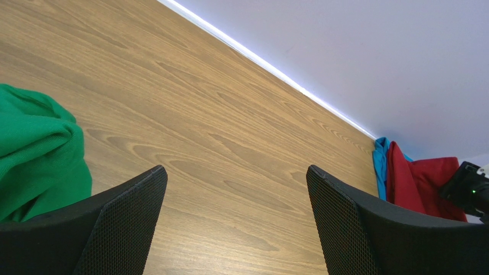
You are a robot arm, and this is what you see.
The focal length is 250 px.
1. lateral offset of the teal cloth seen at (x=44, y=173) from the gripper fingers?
12.1 cm left, approximately.
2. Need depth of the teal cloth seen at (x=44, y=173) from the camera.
Around 15.5 cm.
